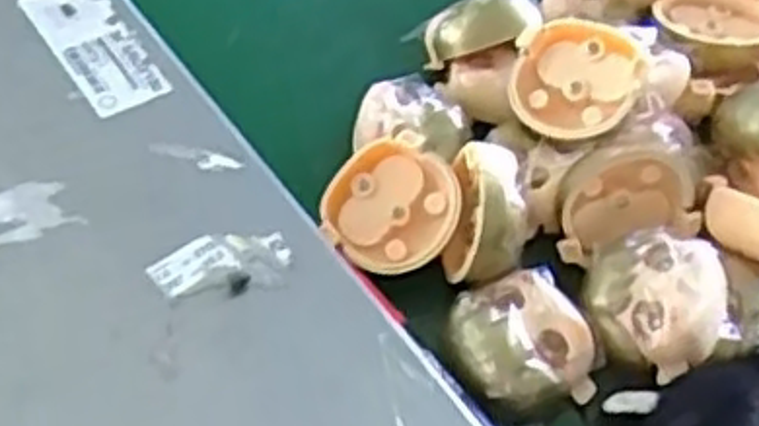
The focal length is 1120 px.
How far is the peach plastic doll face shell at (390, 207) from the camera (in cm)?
41.2
